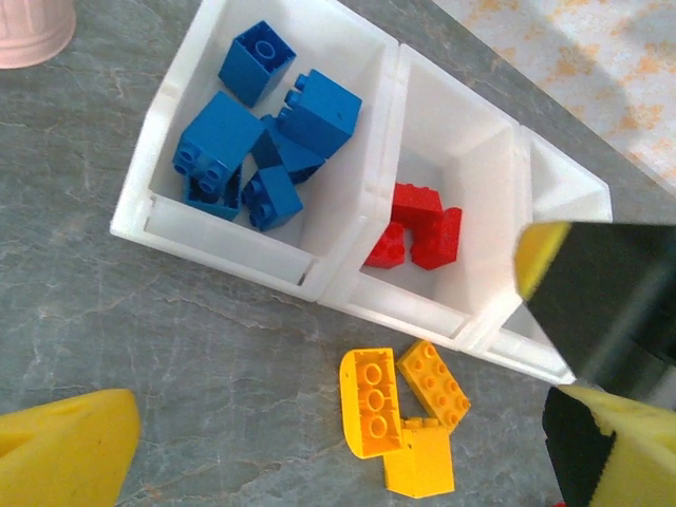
**With scissors working up from the picture's bottom, which of the orange lego near (420, 364) or the blue brick near (270, 198) do they reach first?**
The orange lego

**If the photo were flipped upside down, which of the blue brick near (270, 198) or the blue lego near (318, 120) would end up nearer the top edge?**
The blue brick

**Pulling a string tight with the blue brick near (270, 198) as the anchor and the orange lego near (420, 364) as the far end, which way does it stretch in the image, left or right?**
Right

**Cropping in from just one edge, from which edge, top or bottom, would the blue lego near (318, 120) survive longer than the orange lego near (420, 364)?**
Bottom

